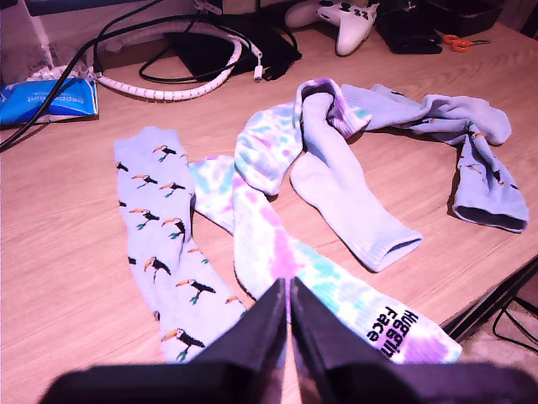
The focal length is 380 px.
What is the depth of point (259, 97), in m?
0.54
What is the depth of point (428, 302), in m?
0.34
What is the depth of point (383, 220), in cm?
39.4
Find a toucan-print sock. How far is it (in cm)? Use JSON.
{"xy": [159, 243], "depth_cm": 32.7}
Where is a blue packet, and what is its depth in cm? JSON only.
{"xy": [76, 98], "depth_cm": 47.6}
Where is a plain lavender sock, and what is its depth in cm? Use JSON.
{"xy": [345, 203], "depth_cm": 41.0}
